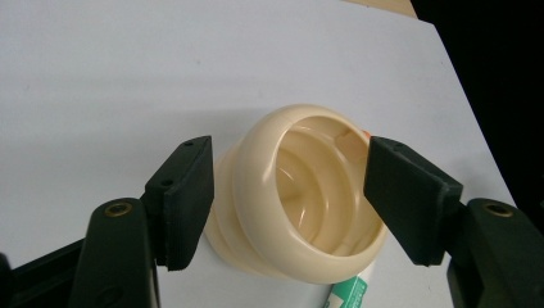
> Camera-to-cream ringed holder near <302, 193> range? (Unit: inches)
9.0
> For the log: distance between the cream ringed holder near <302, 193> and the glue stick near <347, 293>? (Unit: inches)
3.5
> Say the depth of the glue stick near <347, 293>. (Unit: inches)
8.8
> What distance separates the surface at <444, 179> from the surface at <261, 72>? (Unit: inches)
8.6
